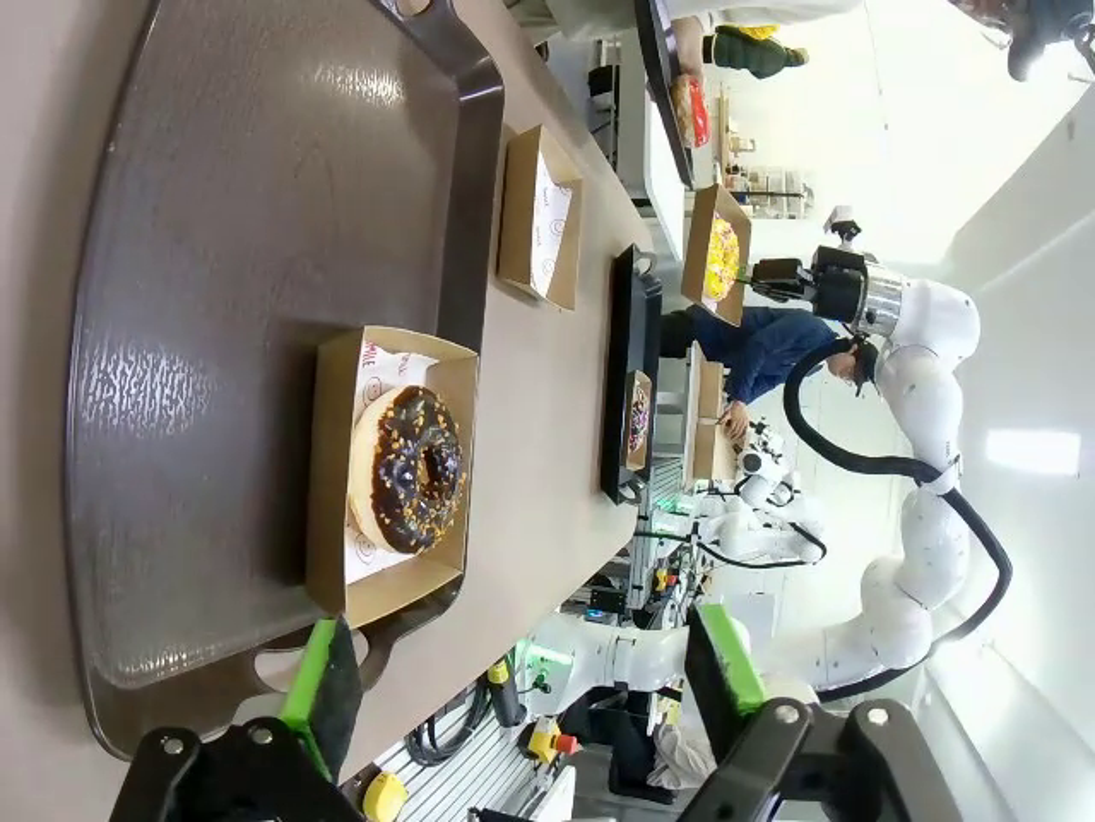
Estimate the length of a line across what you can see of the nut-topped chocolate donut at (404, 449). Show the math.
True size ≈ 9.0 cm
Edges: (405, 387), (405, 552)
Apparent size = 552 - 387 = 165 px
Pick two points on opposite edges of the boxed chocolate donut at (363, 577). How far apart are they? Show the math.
True size ≈ 15.4 cm
Edges: (380, 617), (399, 330)
Apparent size = sqrt((399 - 380)^2 + (617 - 330)^2) = 288 px
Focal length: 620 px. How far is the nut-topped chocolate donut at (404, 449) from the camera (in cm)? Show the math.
Depth = focal length * true size / apparent size = 620 * 9.0 / 165 = 33.8 cm
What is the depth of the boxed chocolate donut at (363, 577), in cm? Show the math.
Depth = focal length * true size / apparent size = 620 * 15.4 / 288 = 33.2 cm
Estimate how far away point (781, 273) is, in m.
0.684
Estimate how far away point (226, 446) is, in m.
0.246
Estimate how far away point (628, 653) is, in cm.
102.7
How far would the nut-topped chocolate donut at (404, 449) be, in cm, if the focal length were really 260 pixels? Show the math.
Depth = focal length * true size / apparent size = 260 * 9.0 / 165 = 14.2 cm
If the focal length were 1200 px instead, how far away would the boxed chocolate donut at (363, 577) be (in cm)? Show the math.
Depth = focal length * true size / apparent size = 1200 * 15.4 / 288 = 64.2 cm
